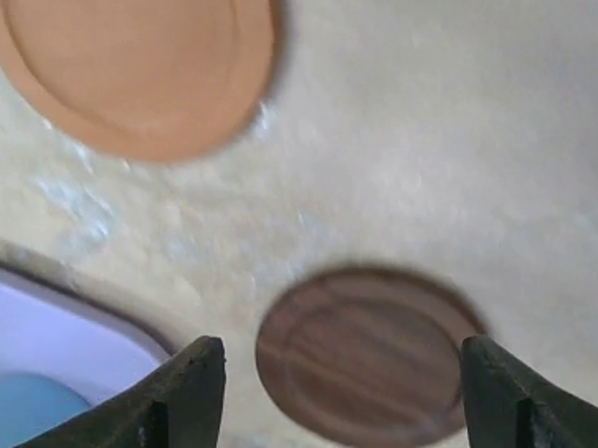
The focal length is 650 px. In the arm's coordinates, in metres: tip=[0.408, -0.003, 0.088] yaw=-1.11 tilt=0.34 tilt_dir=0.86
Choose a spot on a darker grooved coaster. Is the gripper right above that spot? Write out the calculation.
Darker grooved coaster: pixel (359, 343)
Where the gripper would land: (373, 200)
Offset right in the picture ≈ -0.003 m
Offset up in the picture ≈ -0.056 m
Picture right, in the arm's axes = (cos(yaw), sin(yaw)) = (cos(-1.11), sin(-1.11)) = (0.445, -0.896)
Picture up, in the arm's axes = (-sin(yaw), cos(yaw)) = (0.896, 0.445)
Move = offset right × picture right + offset up × picture up = -0.003 × (0.445, -0.896) + (-0.056) × (0.896, 0.445) = (-0.052, -0.022) m
Goal = tip + move = (0.408, -0.003) + (-0.052, -0.022) = (0.356, -0.025) m
Length of the move = √((-0.052)² + (-0.022)²) = 0.056 m
Lined up (within 0.02 m)? 0.056 ≥ 0.02, so no
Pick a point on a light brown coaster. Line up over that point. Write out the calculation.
Light brown coaster: pixel (124, 2)
Where the gripper would land: (373, 200)
Offset right in the picture ≈ -0.070 m
Offset up in the picture ≈ 0.061 m
Picture right, in the arm's axes = (cos(yaw), sin(yaw)) = (cos(-1.11), sin(-1.11)) = (0.445, -0.896)
Picture up, in the arm's axes = (-sin(yaw), cos(yaw)) = (0.896, 0.445)
Move = offset right × picture right + offset up × picture up = -0.070 × (0.445, -0.896) + 0.061 × (0.896, 0.445) = (0.024, 0.090) m
Goal = tip + move = (0.408, -0.003) + (0.024, 0.090) = (0.432, 0.087) m
Length of the move = √(0.024² + 0.090²) = 0.093 m
Lined up already (within 0.02 m)? 0.093 ≥ 0.02, so no
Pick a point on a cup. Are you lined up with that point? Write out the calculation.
Cup: pixel (14, 409)
Where the gripper would land: (373, 200)
Offset right in the picture ≈ -0.142 m
Offset up in the picture ≈ -0.090 m
Picture right, in the arm's axes = (cos(yaw), sin(yaw)) = (cos(-1.11), sin(-1.11)) = (0.445, -0.896)
Picture up, in the arm's axes = (-sin(yaw), cos(yaw)) = (0.896, 0.445)
Move = offset right × picture right + offset up × picture up = -0.142 × (0.445, -0.896) + (-0.090) × (0.896, 0.445) = (-0.144, 0.087) m
Goal = tip + move = (0.408, -0.003) + (-0.144, 0.087) = (0.264, 0.084) m
Length of the move = √((-0.144)² + 0.087²) = 0.168 m
Lined up (within 0.02 m)? 0.168 ≥ 0.02, so no
